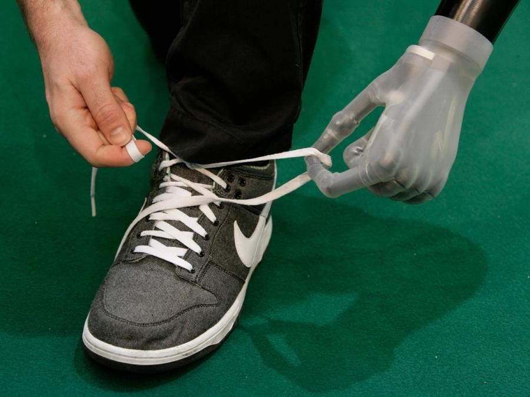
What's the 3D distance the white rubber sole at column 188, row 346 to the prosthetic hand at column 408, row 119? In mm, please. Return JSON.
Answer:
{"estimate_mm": 243}
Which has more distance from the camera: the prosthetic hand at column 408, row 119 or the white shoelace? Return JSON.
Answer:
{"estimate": "white shoelace"}
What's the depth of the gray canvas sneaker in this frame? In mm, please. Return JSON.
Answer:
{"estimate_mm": 624}
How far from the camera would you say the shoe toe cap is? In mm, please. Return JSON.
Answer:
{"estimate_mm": 599}
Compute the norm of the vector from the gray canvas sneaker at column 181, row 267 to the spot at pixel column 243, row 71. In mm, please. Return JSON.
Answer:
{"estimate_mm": 163}
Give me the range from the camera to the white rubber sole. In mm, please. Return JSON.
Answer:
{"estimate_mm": 603}
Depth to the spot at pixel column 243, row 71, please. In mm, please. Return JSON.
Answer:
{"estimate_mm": 610}
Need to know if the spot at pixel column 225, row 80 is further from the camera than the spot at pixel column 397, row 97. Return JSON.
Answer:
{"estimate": true}
